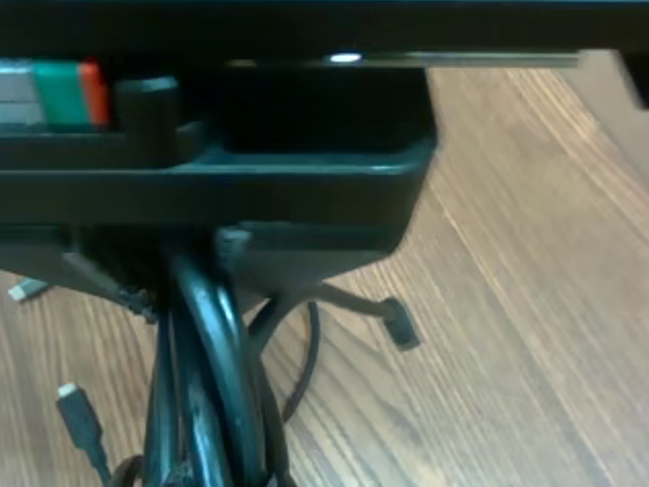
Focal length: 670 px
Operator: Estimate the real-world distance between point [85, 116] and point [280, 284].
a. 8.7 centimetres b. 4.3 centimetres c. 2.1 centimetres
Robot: b
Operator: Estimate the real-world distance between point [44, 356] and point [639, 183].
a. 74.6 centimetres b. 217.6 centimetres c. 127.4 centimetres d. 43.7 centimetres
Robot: d
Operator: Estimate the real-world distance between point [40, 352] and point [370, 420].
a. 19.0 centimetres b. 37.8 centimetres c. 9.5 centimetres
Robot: a
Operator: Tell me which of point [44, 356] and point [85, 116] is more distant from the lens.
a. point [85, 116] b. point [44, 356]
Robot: b
